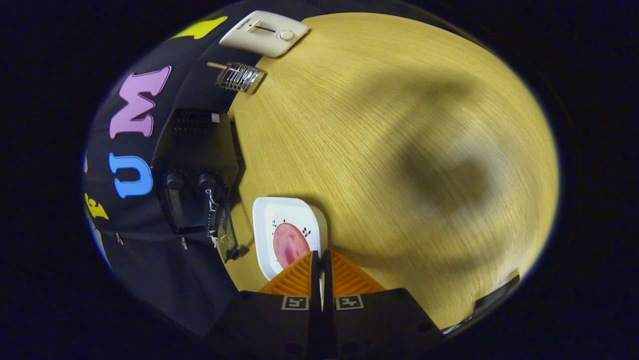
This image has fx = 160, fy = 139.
What's the camera's distance to the wooden table near (399, 124)?
(1) 185mm
(2) 86mm
(3) 126mm
(4) 59mm
3
How far is it from the spot at pixel (362, 227) over to the wooden table near (399, 124)?
(1) 279mm
(2) 181mm
(3) 76mm
(4) 117mm
4
depth check: the spot at pixel (330, 118) vs the spot at pixel (362, 227), which is farther
(1) the spot at pixel (362, 227)
(2) the spot at pixel (330, 118)
2
Give me the depth of the spot at pixel (373, 142).
(1) 143mm
(2) 272mm
(3) 76mm
1
